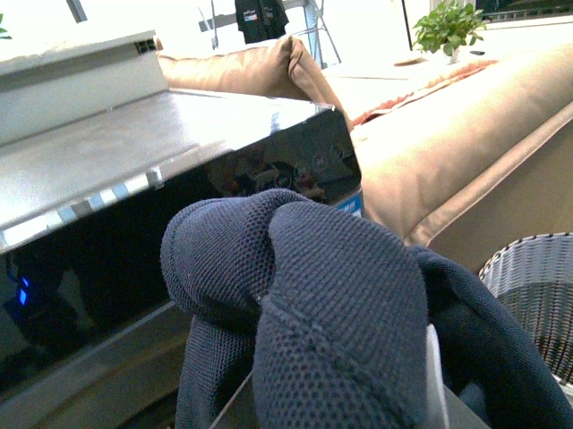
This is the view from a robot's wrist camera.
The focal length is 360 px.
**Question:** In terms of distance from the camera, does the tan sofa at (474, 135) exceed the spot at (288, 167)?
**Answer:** yes

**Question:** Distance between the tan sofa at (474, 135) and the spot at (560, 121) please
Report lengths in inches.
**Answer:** 10 in

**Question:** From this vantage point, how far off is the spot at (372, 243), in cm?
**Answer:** 6 cm

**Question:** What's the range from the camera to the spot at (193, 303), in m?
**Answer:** 0.09 m

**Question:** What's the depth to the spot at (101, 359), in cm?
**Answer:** 25 cm

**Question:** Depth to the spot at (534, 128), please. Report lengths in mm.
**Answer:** 659 mm

